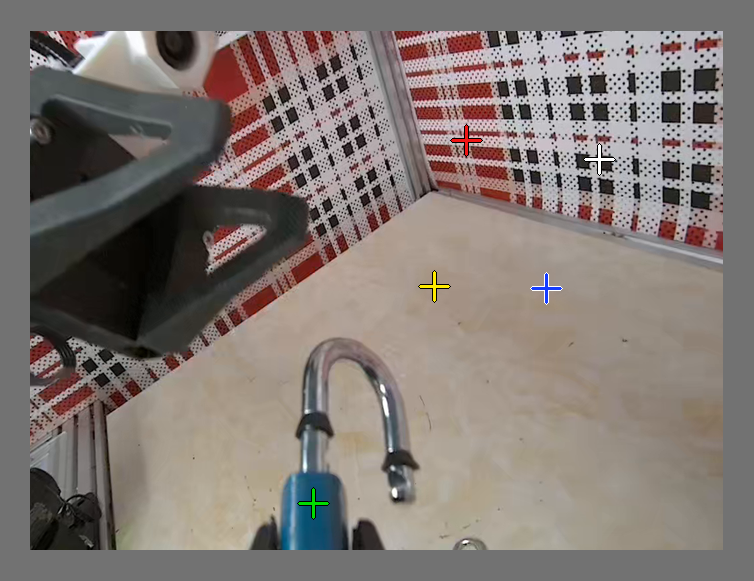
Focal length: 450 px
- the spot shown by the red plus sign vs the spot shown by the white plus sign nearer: The spot shown by the white plus sign
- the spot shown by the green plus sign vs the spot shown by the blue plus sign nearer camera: The spot shown by the green plus sign
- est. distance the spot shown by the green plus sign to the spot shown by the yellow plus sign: 60.1 centimetres
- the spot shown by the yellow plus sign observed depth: 67.4 centimetres
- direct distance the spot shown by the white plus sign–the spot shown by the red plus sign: 23.1 centimetres
